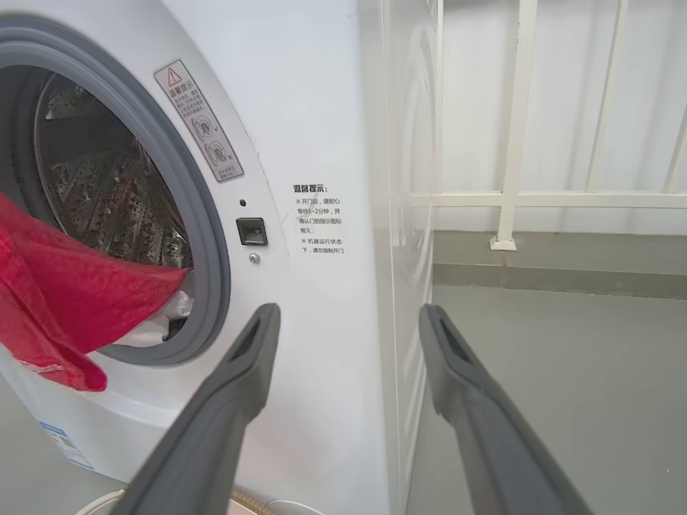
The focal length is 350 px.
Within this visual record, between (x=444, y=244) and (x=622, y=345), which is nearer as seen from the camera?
(x=622, y=345)

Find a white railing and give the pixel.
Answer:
(514, 142)

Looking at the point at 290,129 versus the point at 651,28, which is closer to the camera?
the point at 290,129

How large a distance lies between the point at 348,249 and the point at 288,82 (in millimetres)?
97

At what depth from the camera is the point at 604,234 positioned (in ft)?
3.62

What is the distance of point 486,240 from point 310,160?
107.8cm

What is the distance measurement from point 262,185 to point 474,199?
3.178 feet

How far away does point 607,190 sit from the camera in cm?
101.1

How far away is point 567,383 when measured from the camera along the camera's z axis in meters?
0.67

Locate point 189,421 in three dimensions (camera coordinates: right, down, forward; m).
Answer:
(-0.031, 0.033, 0.067)

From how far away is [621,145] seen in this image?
37.87 inches

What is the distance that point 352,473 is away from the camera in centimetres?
31.8

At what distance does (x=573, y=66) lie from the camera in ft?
3.06

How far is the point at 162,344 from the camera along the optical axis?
0.35m

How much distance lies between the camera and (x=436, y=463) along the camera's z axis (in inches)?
21.25

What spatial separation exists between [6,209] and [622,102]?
1.23 meters

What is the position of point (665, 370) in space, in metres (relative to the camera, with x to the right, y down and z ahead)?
(0.638, 0.223, 0.670)

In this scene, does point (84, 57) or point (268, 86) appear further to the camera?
point (84, 57)
